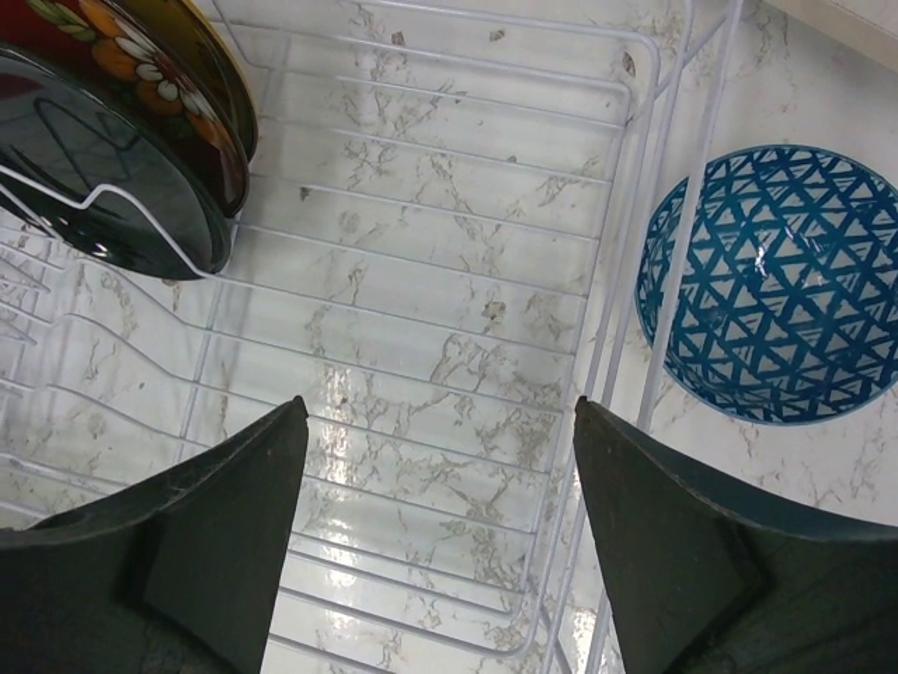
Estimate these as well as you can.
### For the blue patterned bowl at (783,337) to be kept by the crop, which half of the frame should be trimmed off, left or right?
Left

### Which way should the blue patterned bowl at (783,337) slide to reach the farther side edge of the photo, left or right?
Left

